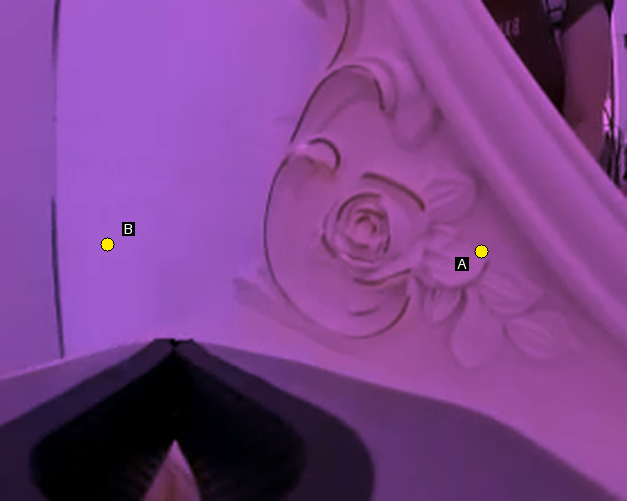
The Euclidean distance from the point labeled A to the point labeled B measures 21.3 inches.
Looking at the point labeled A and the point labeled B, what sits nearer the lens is the point labeled A.
